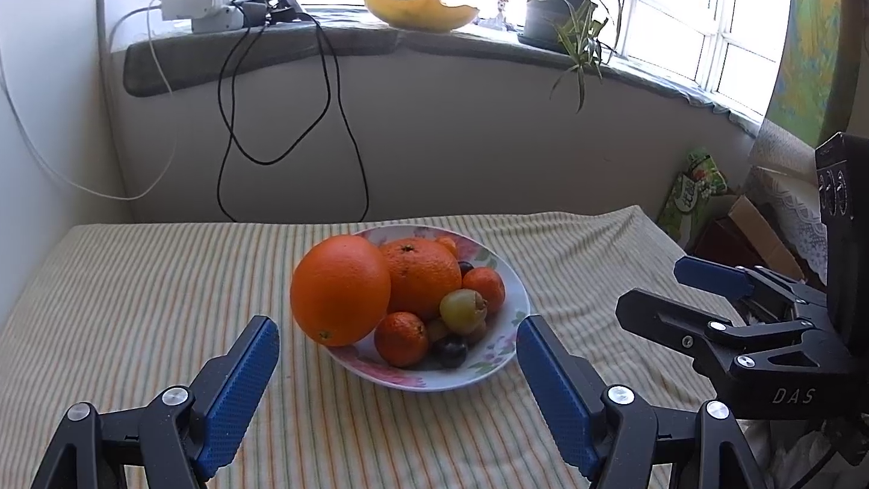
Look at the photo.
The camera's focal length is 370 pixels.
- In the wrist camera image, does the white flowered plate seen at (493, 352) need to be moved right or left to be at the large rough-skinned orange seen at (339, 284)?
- Left
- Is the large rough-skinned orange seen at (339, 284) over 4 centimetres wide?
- Yes
